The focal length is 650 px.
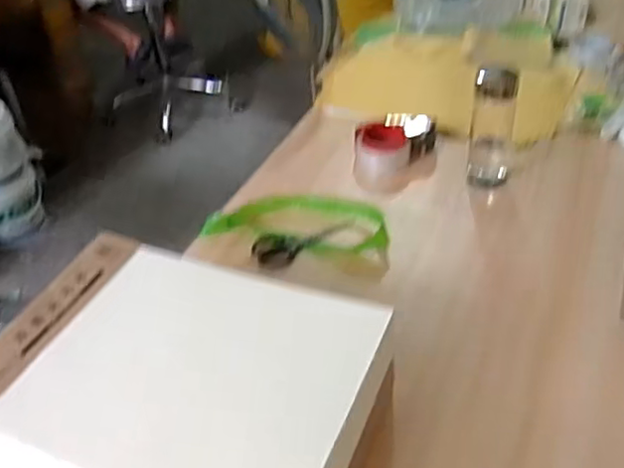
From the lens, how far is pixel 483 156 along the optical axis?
1.04 metres

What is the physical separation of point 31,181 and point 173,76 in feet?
2.68

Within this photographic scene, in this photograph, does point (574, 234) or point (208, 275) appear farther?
point (574, 234)

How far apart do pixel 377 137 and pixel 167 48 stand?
1.83 metres

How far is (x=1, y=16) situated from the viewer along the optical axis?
85.97 inches

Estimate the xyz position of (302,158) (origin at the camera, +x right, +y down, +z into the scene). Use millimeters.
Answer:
(-17, -131, 1124)

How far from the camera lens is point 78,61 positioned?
2704 mm

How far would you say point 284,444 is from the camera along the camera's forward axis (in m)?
0.63

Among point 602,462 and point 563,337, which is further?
point 563,337

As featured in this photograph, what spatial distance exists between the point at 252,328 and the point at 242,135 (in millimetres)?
1974

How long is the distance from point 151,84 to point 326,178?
1.88m

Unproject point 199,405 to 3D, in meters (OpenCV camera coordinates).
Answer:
(-0.113, 0.172, 0.650)

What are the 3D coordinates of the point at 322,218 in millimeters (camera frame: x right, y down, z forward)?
(16, -24, 980)

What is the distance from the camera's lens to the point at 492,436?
72.7cm

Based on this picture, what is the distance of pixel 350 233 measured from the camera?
0.96 m

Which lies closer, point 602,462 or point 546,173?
point 602,462

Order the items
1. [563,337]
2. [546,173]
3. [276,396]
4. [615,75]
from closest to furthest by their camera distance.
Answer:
[276,396], [563,337], [546,173], [615,75]

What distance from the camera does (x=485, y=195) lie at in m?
1.04

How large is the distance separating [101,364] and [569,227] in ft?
2.23

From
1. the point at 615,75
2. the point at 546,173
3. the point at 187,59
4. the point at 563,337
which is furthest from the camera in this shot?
the point at 187,59

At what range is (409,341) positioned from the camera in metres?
0.82

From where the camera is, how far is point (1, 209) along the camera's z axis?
214.2cm

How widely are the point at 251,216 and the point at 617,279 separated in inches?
20.45
